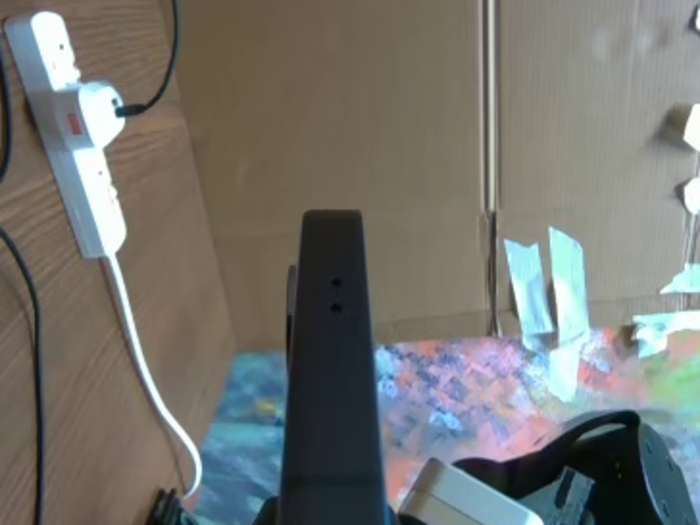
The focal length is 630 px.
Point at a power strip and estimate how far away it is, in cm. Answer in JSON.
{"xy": [74, 104], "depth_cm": 49.4}
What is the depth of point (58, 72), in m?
0.50
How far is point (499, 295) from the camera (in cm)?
99.4
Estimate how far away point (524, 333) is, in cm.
102.3
